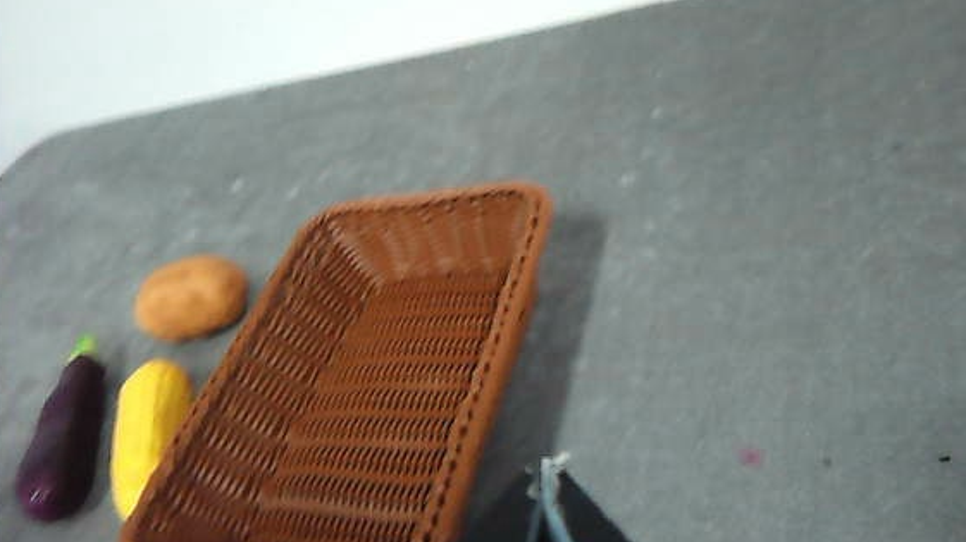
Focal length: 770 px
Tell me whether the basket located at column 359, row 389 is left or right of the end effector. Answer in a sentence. Relative to my fingers, the basket is on my left.
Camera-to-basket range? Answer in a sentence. From the viewpoint of this photo, the basket is 50.7 cm away.
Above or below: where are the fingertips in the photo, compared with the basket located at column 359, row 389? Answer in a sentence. In the photo, the fingertips are below the basket located at column 359, row 389.
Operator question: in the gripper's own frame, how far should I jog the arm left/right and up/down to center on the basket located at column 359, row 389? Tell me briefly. It's 12.6 cm left and 14.3 cm down.
